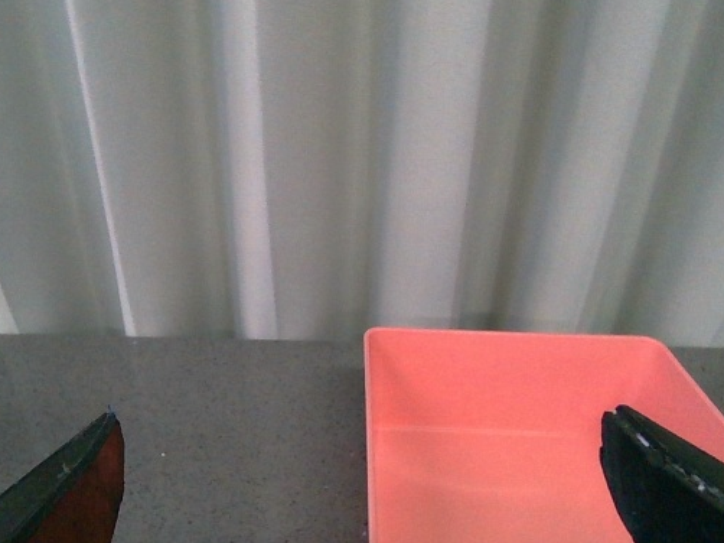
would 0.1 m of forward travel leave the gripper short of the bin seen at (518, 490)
yes
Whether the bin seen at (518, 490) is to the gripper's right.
yes
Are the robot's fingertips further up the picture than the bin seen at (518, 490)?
Yes.
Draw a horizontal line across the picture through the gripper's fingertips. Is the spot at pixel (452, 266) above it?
Yes.
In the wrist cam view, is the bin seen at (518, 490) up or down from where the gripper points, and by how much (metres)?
Just 0.294 m down.
